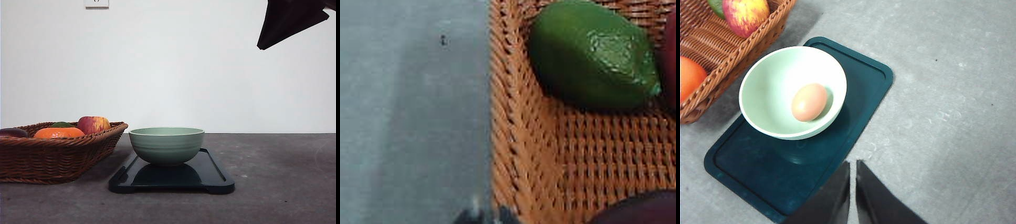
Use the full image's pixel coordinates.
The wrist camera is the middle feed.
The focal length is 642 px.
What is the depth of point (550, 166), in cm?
31.3
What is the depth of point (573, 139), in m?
0.354
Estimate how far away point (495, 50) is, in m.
0.332
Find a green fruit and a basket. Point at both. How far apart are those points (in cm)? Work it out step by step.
Green fruit: pixel (591, 53), depth ~ 35.3 cm
Basket: pixel (616, 160), depth ~ 34.0 cm
Gap across the image ~ 5.8 cm
Depth gap = 35.3 - 34.0 = 1.3 cm
Straight-line distance = sqrt(gap across the image**2 + depth gap**2) = sqrt(5.8**2 + 1.3**2) = 5.9 cm
